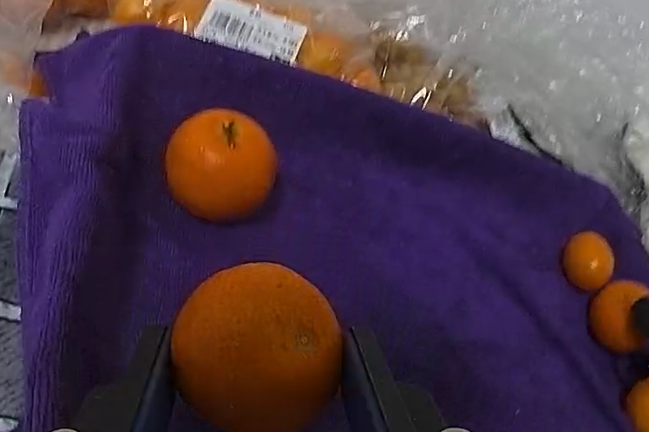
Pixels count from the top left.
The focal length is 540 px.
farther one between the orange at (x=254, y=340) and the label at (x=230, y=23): label
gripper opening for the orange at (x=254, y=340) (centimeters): 3.8
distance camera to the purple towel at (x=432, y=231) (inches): 10.1
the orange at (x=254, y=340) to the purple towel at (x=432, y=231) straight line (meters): 0.175
